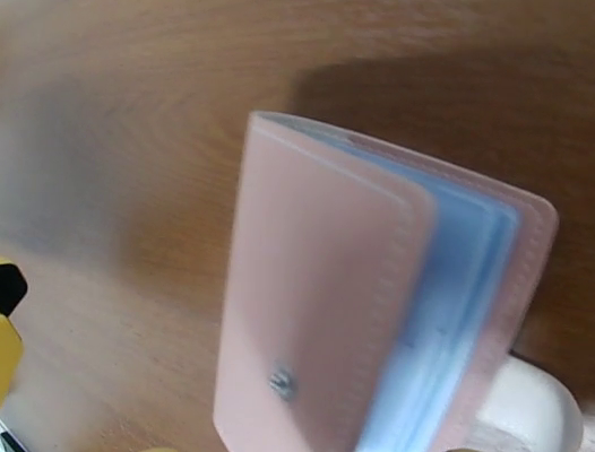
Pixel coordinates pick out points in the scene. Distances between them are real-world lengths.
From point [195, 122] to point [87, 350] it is 15 cm.
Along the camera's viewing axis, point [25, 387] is 32 cm out.
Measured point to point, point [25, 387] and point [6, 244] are 12 cm apart.
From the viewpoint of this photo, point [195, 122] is 16 cm away.
